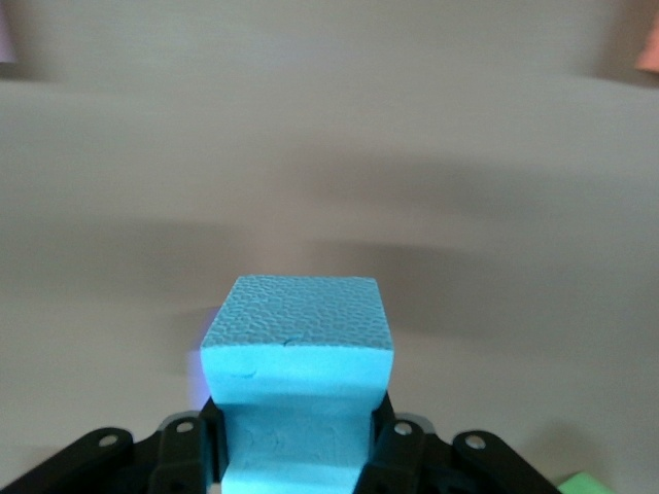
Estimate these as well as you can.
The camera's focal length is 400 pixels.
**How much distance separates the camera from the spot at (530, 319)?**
13.1 in

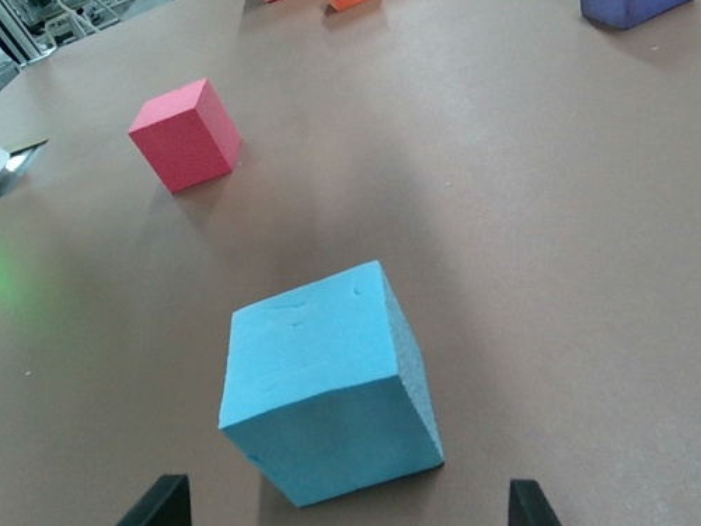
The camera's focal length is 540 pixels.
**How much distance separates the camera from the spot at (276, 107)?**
20.9 in

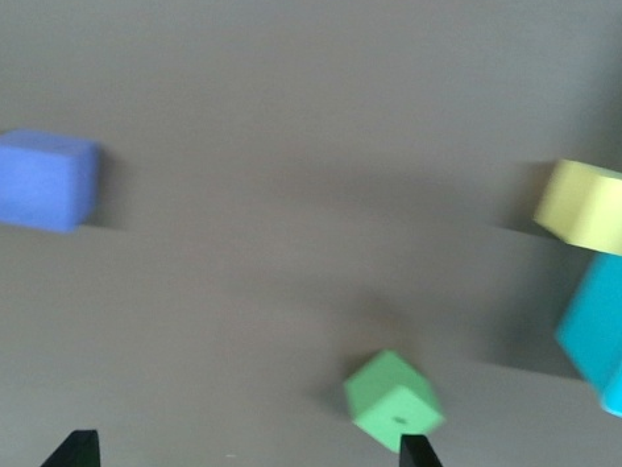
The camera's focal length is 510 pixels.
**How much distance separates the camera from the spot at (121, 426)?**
20.8 in

